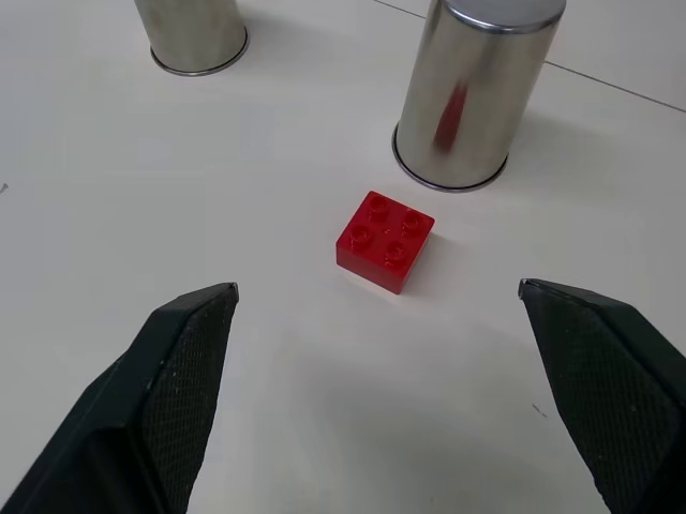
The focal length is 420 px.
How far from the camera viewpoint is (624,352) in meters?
0.07

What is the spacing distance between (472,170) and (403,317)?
8.4 cm

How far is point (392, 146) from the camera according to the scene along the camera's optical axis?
23.1 cm

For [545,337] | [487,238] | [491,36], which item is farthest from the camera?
[487,238]

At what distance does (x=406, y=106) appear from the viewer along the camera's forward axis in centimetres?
20.6

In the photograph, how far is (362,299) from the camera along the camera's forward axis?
0.614ft

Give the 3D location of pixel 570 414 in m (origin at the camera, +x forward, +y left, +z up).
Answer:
(0.080, -0.045, -0.030)

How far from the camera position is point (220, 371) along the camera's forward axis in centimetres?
9.0

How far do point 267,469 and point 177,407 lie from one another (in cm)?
9.8

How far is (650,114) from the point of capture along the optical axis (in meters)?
0.24

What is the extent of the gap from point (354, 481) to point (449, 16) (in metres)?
0.17

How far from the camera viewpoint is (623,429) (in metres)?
0.07

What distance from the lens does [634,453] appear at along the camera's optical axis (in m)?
0.07

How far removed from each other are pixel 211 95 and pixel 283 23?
76mm

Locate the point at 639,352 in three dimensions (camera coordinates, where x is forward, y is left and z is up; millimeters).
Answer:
(65, -47, -15)

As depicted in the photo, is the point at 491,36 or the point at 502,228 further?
the point at 502,228

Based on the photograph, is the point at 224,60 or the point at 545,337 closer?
the point at 545,337

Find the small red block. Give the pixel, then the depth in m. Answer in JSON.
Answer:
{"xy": [386, 242], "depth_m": 0.176}
